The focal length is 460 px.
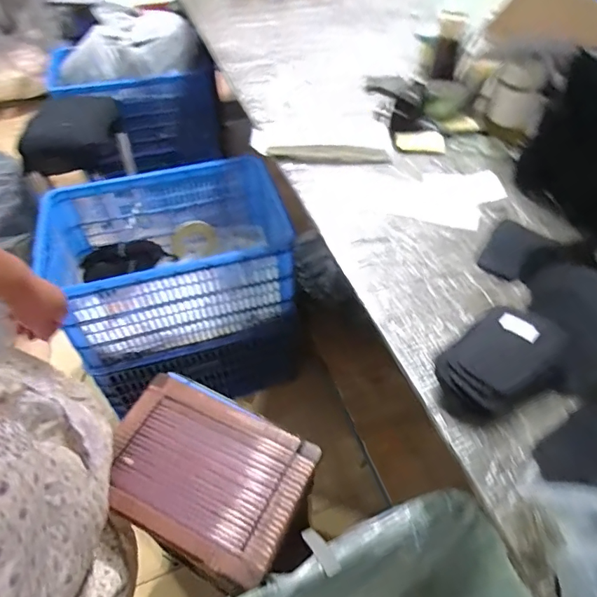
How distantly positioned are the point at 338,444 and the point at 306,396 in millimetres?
166

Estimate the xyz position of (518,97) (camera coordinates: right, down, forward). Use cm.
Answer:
(46.6, -42.7, 96.6)

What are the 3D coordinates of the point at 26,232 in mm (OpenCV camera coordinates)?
(-1031, -248, 1725)

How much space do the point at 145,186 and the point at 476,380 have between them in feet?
3.38

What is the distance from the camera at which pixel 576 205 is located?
2.559 feet

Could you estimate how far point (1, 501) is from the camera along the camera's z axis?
0.26m

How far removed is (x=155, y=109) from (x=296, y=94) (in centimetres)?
78.1

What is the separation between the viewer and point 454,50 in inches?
41.11

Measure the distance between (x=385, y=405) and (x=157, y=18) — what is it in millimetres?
1576

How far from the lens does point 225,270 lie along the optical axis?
1067 mm

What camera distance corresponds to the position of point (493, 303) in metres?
0.67

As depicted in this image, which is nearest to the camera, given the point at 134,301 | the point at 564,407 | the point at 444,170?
the point at 564,407

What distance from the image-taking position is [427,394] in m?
0.58

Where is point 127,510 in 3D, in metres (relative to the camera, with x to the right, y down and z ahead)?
(-0.254, 0.315, 0.676)

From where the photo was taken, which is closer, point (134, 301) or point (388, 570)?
point (388, 570)

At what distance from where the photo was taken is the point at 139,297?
3.452 ft

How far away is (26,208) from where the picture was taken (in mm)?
1730

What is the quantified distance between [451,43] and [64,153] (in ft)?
3.80

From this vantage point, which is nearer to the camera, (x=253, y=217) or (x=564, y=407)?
(x=564, y=407)

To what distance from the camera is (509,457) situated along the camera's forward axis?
1.715ft

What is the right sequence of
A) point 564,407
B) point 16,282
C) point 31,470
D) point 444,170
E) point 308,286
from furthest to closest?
point 308,286 → point 444,170 → point 564,407 → point 16,282 → point 31,470

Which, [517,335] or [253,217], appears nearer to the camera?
[517,335]

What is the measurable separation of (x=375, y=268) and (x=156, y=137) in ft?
4.64
